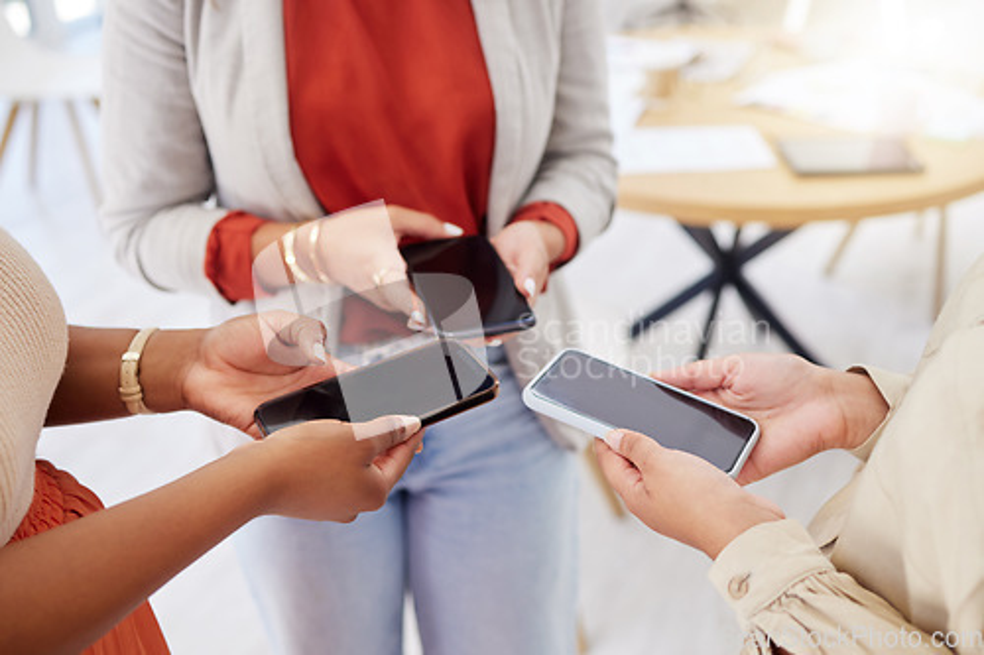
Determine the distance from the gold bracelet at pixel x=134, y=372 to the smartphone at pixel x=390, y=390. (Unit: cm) About 18.7 centimeters.
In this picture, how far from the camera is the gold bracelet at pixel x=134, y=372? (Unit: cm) About 66.9 centimeters.
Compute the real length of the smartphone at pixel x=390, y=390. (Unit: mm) About 166 millimeters.
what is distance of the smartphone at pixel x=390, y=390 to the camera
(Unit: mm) About 643 millimeters.
